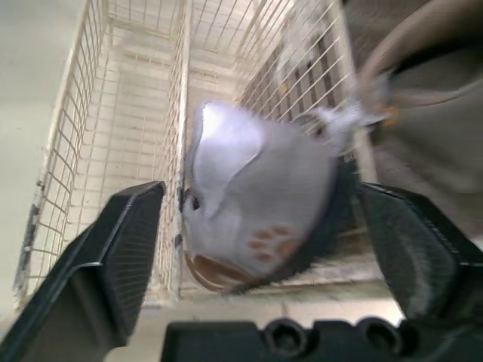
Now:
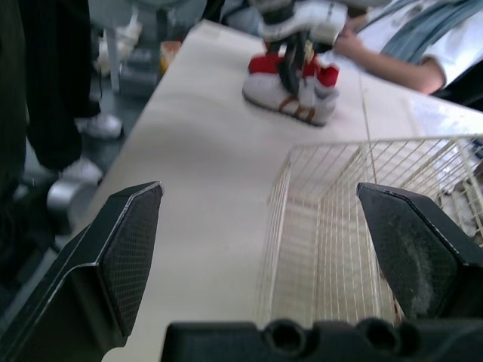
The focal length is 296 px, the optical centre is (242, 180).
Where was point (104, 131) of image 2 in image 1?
out of view
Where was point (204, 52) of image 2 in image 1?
out of view
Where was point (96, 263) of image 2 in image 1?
on the gripper
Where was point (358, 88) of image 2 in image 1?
out of view
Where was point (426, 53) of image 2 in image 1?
out of view
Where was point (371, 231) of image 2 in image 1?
on the gripper
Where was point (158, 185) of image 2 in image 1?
on the gripper
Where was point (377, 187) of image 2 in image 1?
on the gripper
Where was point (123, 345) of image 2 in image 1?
on the gripper
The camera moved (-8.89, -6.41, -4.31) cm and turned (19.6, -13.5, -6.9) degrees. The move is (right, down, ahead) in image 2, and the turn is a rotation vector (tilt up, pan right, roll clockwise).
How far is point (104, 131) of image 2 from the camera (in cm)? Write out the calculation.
Match in image 1: out of view, so can't triangulate
Depth ≈ 120.6 cm
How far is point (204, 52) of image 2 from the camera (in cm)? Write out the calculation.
Match in image 1: out of view, so can't triangulate
Depth ≈ 55.0 cm
